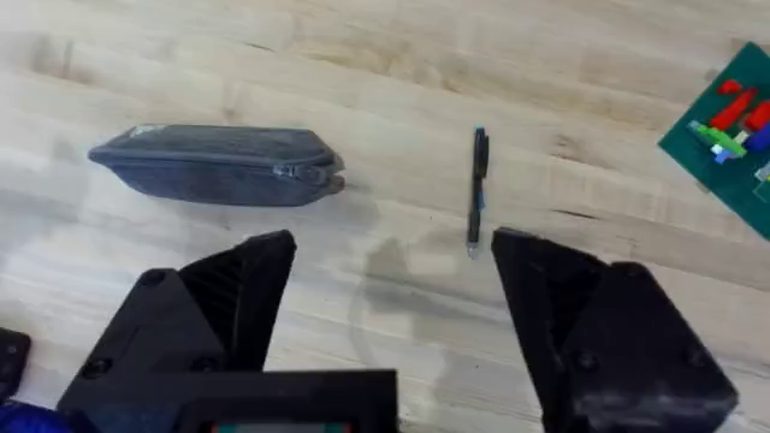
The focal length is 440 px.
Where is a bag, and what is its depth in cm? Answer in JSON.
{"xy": [238, 166], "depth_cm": 40.0}
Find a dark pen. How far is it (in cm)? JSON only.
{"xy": [483, 138], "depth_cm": 48.8}
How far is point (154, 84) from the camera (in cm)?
50.3
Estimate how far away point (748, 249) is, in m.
0.483
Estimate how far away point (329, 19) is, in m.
0.506
